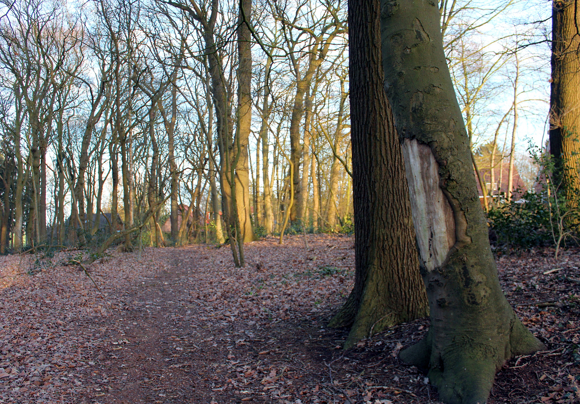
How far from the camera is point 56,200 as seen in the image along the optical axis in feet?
75.5

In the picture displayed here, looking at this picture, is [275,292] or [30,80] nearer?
[275,292]

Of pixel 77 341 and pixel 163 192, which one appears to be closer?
pixel 77 341

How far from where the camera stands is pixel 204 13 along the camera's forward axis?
990 centimetres

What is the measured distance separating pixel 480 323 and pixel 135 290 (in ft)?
22.5

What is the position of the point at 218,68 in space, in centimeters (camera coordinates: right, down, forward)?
(-183, -342, 945)

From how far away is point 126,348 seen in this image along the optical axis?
174 inches

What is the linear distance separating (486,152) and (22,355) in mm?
28755

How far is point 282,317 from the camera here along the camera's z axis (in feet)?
17.3

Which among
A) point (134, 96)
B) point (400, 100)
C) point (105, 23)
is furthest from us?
point (134, 96)

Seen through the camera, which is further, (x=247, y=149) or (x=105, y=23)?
(x=247, y=149)

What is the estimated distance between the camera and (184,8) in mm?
10133

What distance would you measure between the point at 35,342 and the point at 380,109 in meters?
4.73

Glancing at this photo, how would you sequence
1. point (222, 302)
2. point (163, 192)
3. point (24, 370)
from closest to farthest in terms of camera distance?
point (24, 370) < point (222, 302) < point (163, 192)

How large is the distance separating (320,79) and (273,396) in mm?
9677

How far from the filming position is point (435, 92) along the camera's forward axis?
9.28ft

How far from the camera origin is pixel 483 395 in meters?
2.55

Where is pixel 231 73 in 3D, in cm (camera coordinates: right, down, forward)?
(-158, -346, 991)

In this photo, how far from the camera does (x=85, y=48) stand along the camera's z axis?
14578mm

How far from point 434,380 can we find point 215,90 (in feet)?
35.8

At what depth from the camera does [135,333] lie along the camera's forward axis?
5.04 meters

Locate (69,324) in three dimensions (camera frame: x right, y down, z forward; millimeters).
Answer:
(-3023, 1685, 5062)

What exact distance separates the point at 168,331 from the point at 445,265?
12.9 ft
